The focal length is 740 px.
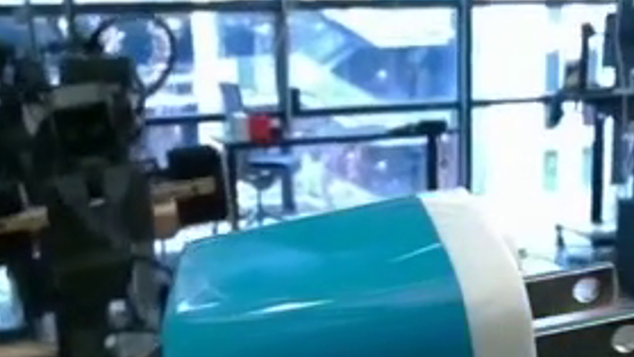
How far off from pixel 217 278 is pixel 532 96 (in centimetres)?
503.1

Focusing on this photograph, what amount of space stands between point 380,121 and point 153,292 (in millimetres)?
3998

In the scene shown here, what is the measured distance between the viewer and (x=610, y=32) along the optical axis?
153.39 inches

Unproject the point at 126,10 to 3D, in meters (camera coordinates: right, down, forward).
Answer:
(-1.086, -0.948, 4.265)

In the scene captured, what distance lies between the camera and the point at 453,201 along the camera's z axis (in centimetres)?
9.5

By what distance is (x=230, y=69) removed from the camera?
4427 millimetres

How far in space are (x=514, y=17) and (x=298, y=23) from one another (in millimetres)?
1417

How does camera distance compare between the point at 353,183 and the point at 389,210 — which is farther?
the point at 353,183

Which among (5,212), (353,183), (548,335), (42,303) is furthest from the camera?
(353,183)

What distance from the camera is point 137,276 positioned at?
0.724 metres

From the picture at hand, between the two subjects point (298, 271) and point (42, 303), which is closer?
point (298, 271)

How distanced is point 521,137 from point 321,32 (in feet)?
4.817

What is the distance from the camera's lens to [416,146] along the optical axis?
15.475 ft

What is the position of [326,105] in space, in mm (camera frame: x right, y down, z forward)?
(52, -435, 4577)

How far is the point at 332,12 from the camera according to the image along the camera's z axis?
4.562 m

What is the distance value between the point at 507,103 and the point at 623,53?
1.067 m

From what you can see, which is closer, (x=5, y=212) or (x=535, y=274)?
(x=535, y=274)

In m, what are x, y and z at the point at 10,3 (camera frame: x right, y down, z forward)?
(-1.688, -0.957, 4.102)

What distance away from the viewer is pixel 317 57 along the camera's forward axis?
4550 millimetres

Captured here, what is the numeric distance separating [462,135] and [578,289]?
4.771m

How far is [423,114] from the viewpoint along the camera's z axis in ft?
15.542

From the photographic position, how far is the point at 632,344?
8.9cm

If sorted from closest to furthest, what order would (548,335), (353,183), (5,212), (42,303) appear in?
(548,335) < (5,212) < (42,303) < (353,183)
